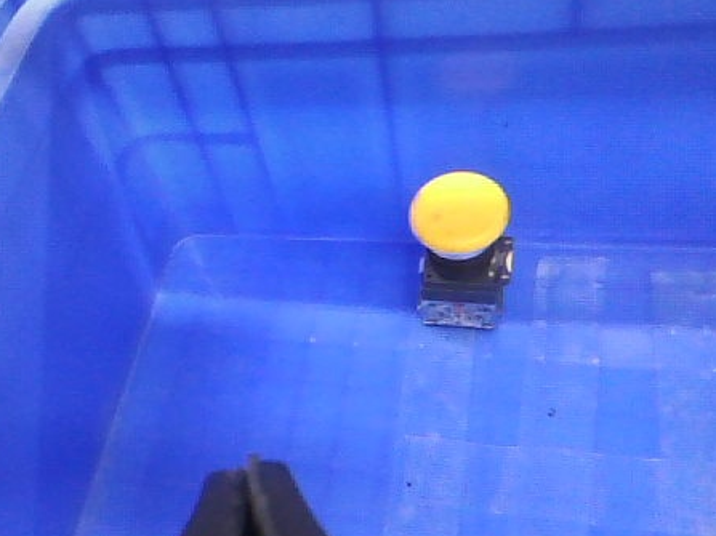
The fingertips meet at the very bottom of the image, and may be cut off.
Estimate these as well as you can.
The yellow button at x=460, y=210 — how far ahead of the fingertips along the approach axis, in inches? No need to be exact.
8 in
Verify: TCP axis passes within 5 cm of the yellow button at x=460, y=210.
no
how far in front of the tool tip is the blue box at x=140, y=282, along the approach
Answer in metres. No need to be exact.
0.28 m
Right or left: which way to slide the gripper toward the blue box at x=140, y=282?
left
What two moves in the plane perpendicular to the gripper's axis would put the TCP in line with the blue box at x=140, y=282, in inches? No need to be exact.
2 in to the left, 2 in down
